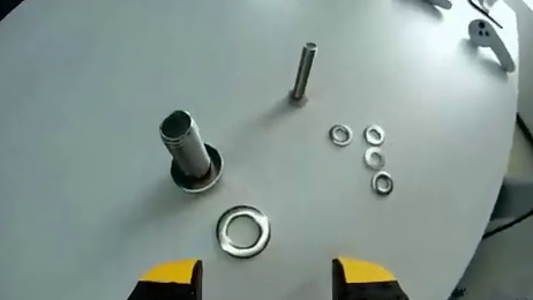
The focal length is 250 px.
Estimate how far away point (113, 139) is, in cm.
18.2
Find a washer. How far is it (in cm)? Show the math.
Position in the image: (242, 211)
Opposite edges: (216, 231), (270, 231)
Apparent size = 270 - 216 = 54 px
Real size ≈ 3.6 cm
Depth = focal length * real size / apparent size = 250 * 3.6 / 54 = 16.7 cm
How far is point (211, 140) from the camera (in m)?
0.18
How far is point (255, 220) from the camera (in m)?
0.16
